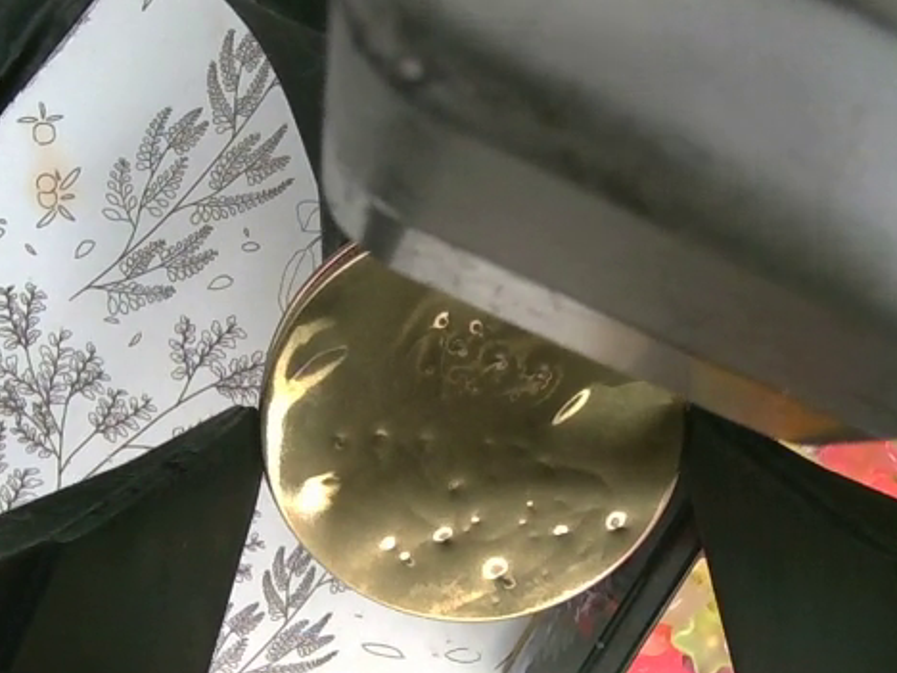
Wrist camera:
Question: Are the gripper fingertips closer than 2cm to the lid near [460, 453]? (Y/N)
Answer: Y

